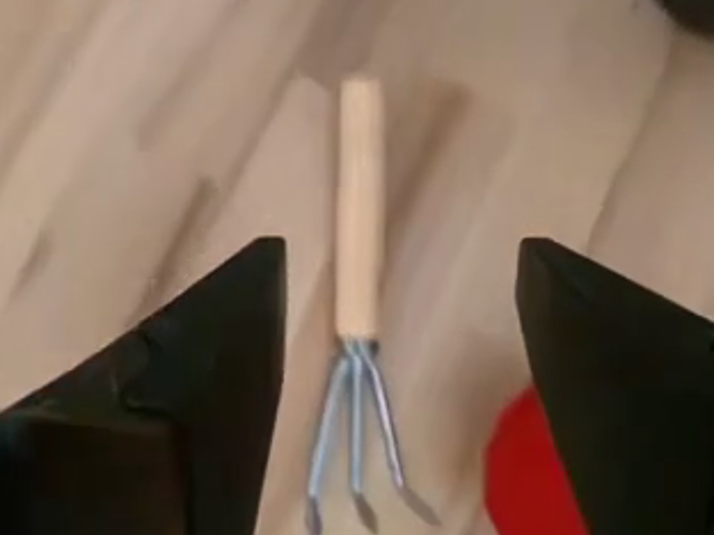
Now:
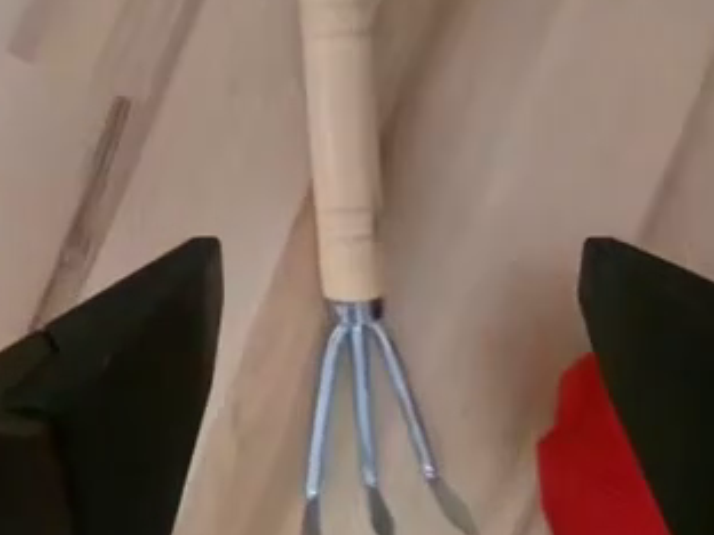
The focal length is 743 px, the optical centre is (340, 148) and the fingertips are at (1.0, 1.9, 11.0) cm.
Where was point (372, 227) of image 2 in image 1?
[376, 284]
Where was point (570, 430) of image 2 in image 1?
[508, 455]
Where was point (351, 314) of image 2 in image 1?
[355, 348]
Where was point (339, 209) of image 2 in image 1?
[355, 268]
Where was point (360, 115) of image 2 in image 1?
[374, 206]
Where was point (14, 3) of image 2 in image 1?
[139, 109]
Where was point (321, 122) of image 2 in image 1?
[348, 208]
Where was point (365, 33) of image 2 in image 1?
[382, 151]
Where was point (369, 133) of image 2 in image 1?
[379, 220]
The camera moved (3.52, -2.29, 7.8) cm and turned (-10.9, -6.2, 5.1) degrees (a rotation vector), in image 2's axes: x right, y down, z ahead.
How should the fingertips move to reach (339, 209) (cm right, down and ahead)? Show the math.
In image 1: (355, 268)
Lens distortion: small
Without the rotation = (355, 268) rotated by (10.9, 6.2, -5.1) degrees = (440, 121)
Disparity in x = 440 − 339 = 101 px
Pixels from centre = 440 − 340 = 100 px
Depth = (focal length × move right − pixels from centre × move ahead) / disparity = (743 × 3.52 − 100 × 7.8) / 101 = (2615.36 − 780) / 101 = 1835.36 / 101 = 18.2 cm
Right of the camera = (x − centre x) × depth / focal length = (339 − 340) × 18.2 / 743 = 0.0 cm
Down from the camera = (y − centre y) × depth / focal length = (209 − 148) × 18.2 / 743 = 1.5 cm
Offset = (right, down, depth) − fingertips = (0.0, 1.5, 18.2) − (1.0, 1.9, 11.0) = (-1.0, -0.4, 7.2) cm
Between the fingers? no
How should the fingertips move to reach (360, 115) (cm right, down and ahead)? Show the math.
In image 1: (374, 206)
Lens distortion: small
Without the rotation = (374, 206) rotated by (10.9, 6.2, -5.1) degrees = (454, 57)
Disparity in x = 454 − 360 = 94 px
Pixels from centre = 454 − 340 = 114 px
Depth = (focal length × move right − pixels from centre × move ahead) / disparity = (743 × 3.52 − 114 × 7.8) / 94 = (2615.36 − 889.2) / 94 = 1726.16 / 94 = 18.4 cm
Right of the camera = (x − centre x) × depth / focal length = (360 − 340) × 18.4 / 743 = 0.5 cm
Down from the camera = (y − centre y) × depth / focal length = (115 − 148) × 18.4 / 743 = -0.8 cm
Offset = (right, down, depth) − fingertips = (0.5, -0.8, 18.4) − (1.0, 1.9, 11.0) = (-0.5, -2.7, 7.4) cm
Between the fingers? no
